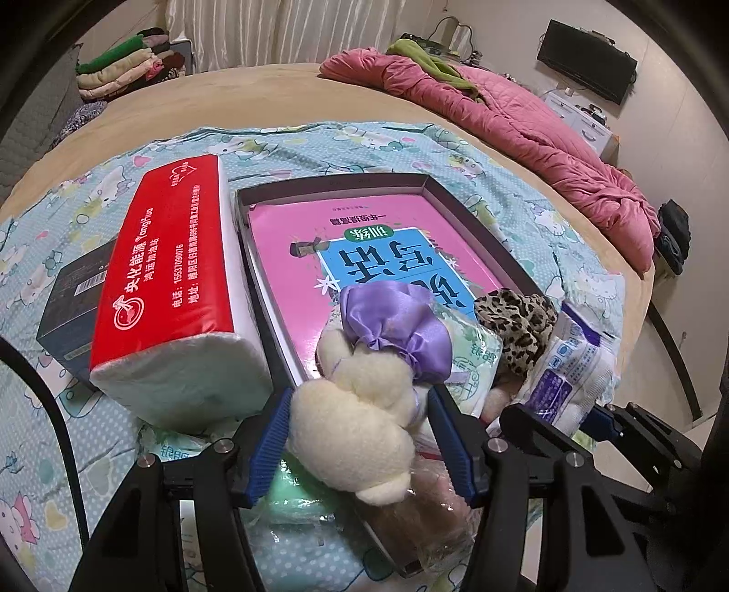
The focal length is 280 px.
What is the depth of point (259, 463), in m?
0.07
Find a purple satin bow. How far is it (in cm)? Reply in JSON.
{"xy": [401, 328], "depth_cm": 11.8}
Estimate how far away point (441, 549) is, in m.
0.09
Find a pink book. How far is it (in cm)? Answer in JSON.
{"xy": [364, 255], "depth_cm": 23.9}
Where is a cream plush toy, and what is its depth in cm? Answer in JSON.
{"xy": [360, 419], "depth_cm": 9.8}
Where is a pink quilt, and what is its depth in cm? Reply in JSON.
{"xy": [524, 132], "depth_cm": 52.9}
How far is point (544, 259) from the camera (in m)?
0.30
